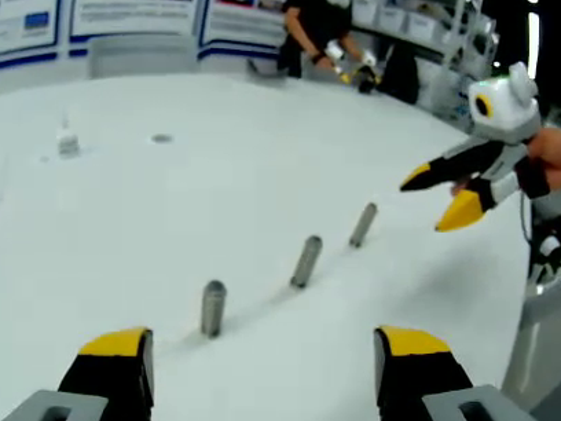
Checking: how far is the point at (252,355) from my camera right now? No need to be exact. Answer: Around 8in.
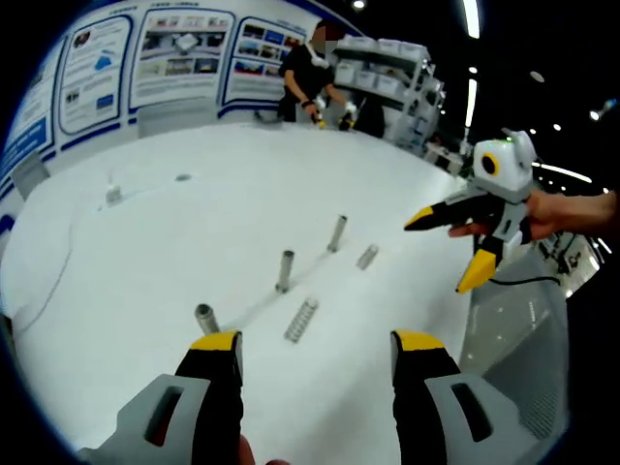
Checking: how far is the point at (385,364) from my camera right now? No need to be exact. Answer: Around 7in.
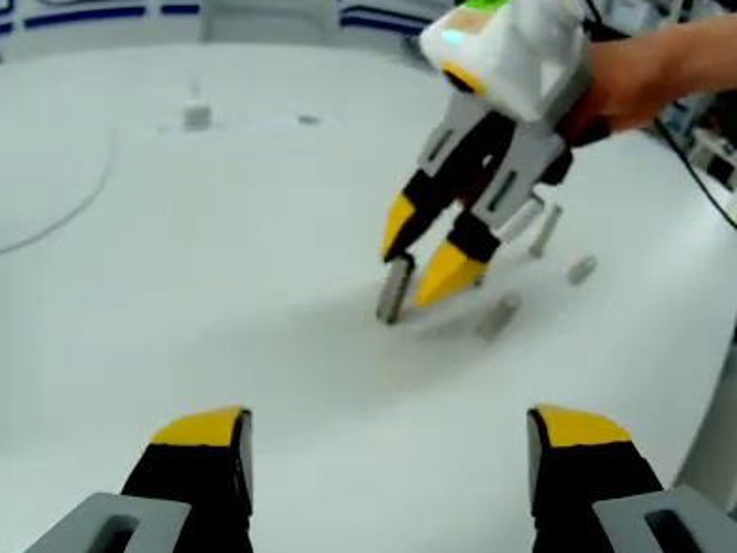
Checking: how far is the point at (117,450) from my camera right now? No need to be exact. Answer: Around 7in.
